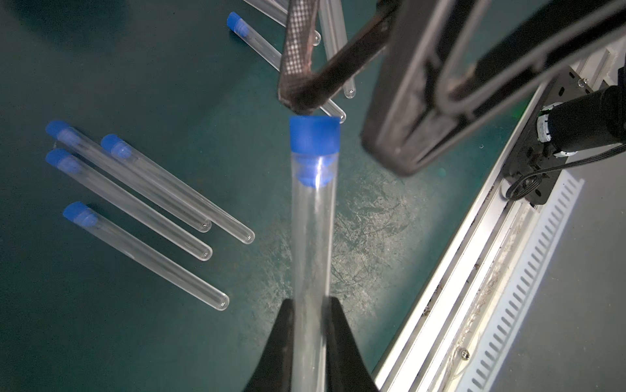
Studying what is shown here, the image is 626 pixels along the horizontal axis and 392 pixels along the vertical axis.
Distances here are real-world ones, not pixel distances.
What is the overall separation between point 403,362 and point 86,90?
40.9cm

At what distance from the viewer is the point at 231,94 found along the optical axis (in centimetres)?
22.9

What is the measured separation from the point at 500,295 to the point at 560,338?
0.374ft

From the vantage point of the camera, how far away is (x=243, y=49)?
0.774ft

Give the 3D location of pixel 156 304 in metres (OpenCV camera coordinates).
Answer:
(-0.140, 0.096, 0.199)

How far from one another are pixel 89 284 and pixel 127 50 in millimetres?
206

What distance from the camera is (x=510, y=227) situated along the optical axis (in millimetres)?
283

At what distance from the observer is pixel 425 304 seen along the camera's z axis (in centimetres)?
25.3

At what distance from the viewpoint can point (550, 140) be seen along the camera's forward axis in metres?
0.277

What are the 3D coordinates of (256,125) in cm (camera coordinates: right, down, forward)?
(-5.7, -6.6, 23.2)

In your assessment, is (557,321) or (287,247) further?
(557,321)

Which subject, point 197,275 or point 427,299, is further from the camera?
point 427,299

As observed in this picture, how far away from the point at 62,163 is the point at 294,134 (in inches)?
9.49

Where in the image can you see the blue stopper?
(314,136)

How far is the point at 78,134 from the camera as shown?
0.198m

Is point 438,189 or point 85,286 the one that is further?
point 438,189

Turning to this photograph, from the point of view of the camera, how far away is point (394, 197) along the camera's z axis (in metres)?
0.257

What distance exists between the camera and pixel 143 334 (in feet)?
0.638
